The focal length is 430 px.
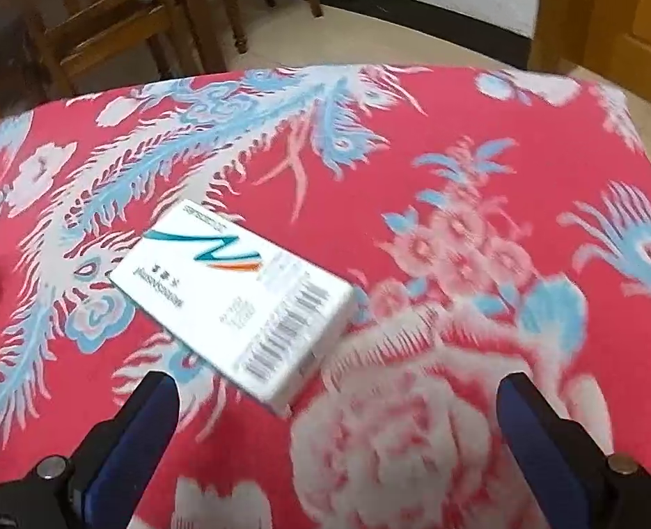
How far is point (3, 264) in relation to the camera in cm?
20.5

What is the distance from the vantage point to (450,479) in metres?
0.118

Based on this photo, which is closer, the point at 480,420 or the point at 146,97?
the point at 480,420

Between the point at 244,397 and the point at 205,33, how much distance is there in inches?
52.93

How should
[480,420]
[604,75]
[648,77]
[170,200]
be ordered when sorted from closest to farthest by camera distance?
[480,420] → [170,200] → [648,77] → [604,75]

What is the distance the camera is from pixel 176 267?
157mm

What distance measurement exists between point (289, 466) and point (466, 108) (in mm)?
204

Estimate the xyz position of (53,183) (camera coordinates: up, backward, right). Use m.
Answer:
(0.053, -0.241, -0.183)

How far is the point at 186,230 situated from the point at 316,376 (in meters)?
0.078

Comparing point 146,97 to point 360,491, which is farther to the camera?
point 146,97

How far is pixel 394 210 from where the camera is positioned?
0.607 feet

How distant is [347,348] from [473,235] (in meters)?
0.071

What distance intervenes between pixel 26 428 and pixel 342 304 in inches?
5.87

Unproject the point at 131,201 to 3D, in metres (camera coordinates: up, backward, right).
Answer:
(0.034, -0.215, -0.106)

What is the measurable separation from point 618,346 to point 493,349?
0.170ft

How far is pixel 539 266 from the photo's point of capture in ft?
0.520

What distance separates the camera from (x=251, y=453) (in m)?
0.132

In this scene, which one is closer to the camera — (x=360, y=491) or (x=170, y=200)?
(x=360, y=491)

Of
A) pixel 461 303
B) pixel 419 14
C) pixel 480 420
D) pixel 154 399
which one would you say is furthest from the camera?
pixel 419 14

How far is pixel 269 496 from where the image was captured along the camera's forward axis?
123mm

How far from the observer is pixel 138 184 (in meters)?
0.223

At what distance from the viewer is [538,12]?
978 mm

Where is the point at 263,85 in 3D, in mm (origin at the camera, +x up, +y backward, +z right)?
(117, -263, -42)
